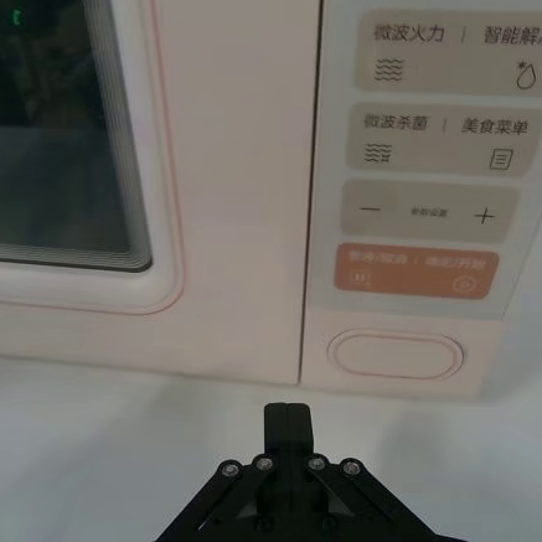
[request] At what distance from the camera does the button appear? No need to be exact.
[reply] 21 cm
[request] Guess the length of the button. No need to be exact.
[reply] 6 cm
